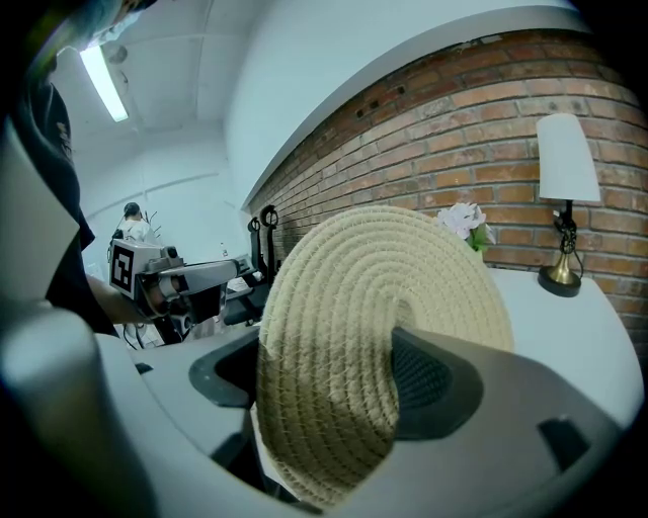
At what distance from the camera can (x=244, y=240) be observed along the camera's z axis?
7.521 ft

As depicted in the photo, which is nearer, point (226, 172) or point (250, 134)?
point (250, 134)

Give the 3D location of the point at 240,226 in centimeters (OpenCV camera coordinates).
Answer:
(-140.6, -46.4, 226.8)

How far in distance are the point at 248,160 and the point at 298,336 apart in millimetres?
1744

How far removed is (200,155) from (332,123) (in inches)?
105.77

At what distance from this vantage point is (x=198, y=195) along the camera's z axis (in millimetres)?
1908

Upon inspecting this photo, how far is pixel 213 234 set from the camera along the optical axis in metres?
2.030

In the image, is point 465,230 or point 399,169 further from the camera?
point 399,169

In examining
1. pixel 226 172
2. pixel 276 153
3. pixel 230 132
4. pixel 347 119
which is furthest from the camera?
pixel 226 172

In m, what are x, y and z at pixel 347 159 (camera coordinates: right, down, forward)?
(0.096, -0.442, 0.638)

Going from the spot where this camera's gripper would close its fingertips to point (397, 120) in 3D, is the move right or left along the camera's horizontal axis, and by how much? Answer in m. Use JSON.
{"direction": "right", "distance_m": 0.257}

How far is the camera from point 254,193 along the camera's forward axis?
168.1cm

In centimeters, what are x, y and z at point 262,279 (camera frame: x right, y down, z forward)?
(-71.8, 28.1, 161.9)

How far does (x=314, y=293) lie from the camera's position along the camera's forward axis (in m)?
0.086

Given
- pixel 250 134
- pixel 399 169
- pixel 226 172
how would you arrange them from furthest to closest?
1. pixel 226 172
2. pixel 250 134
3. pixel 399 169

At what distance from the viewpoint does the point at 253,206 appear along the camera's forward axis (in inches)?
82.13

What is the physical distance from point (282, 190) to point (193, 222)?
178.2 centimetres

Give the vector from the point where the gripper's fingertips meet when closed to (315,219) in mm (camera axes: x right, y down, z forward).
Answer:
(-70, -289, 886)

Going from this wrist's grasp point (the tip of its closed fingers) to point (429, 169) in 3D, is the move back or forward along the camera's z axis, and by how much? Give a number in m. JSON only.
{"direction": "forward", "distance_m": 0.299}

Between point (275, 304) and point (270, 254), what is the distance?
105.4cm

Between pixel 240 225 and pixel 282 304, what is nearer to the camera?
pixel 282 304

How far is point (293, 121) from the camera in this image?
2.029ft

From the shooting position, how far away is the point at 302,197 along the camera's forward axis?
3.368 ft

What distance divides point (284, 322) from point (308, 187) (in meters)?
0.989

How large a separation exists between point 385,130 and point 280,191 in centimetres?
101.7

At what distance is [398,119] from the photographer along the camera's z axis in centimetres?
40.6

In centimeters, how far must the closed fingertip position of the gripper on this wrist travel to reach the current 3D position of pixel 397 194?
57.5
